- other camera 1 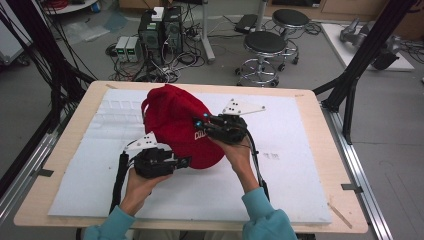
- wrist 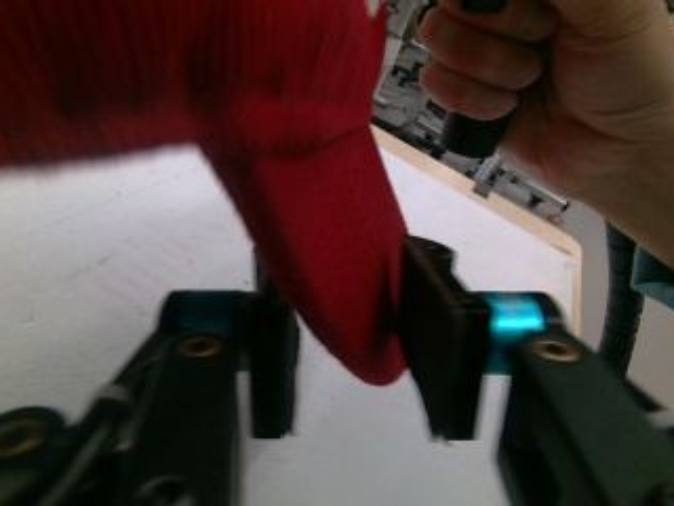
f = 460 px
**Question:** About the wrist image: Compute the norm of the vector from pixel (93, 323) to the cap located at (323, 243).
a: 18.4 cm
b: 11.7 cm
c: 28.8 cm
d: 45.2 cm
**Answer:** a: 18.4 cm

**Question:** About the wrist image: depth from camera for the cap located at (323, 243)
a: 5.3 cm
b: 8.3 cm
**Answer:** b: 8.3 cm

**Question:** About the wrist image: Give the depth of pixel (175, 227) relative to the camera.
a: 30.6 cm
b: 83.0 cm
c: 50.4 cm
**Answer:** a: 30.6 cm

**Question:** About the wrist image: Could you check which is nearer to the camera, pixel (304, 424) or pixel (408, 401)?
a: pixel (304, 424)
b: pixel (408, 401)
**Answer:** a: pixel (304, 424)

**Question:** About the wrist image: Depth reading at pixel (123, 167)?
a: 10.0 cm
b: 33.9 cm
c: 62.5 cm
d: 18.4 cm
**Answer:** b: 33.9 cm

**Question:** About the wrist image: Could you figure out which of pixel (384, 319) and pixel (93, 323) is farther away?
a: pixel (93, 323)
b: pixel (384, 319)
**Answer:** a: pixel (93, 323)

